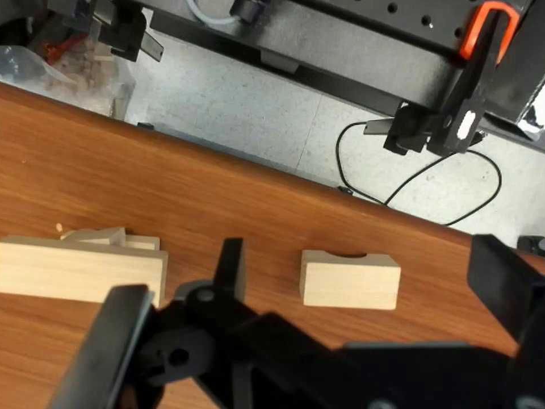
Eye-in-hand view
Compute the depth of the spot at (22, 328) in camera coordinates. A rough figure will do. Answer in a sentence.
=> I'd estimate 30 cm.
Has the spot at (34, 201) got more than 46 cm of space between it and the camera? True or false?
=> False
From this vantage point, how far off is the spot at (166, 336)? A rough figure will do. Tell me briefly.
=> Roughly 11 cm.
Straight-line distance, the spot at (382, 178) to the spot at (76, 83)? A rough figure will do. Tell me briefly.
=> About 73 cm.
